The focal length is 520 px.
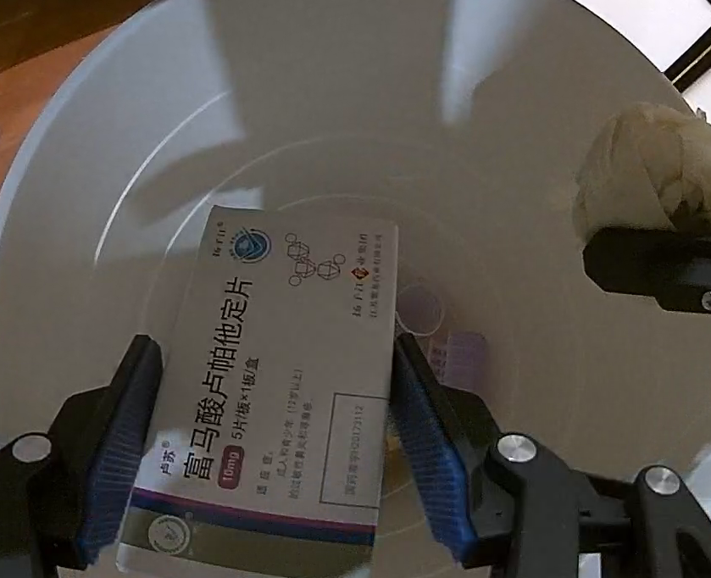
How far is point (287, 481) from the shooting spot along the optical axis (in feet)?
0.33

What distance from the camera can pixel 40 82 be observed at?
2.487 ft

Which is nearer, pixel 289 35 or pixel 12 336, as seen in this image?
pixel 12 336

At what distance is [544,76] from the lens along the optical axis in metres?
0.20

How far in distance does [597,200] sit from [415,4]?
0.11m

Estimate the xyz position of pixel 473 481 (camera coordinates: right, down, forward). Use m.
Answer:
(0.020, 0.032, 0.082)

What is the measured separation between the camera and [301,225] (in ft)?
0.43

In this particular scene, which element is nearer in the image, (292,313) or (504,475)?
(504,475)

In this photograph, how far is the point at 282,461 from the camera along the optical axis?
0.10 meters

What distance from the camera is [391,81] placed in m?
0.21

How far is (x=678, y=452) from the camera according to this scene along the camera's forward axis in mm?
189

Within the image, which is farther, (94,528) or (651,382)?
(651,382)

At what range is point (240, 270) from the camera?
0.406ft

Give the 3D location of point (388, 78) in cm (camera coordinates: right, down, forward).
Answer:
(1.6, -8.9, 20.8)

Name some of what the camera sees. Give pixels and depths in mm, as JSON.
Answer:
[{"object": "tissue", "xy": [666, 173], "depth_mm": 107}, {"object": "white medicine box", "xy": [275, 394], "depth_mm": 109}, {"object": "open white trash bin", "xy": [72, 147], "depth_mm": 139}]

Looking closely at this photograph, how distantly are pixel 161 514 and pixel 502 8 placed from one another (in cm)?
20.8

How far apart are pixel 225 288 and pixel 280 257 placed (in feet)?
0.05

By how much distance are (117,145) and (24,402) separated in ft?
0.29
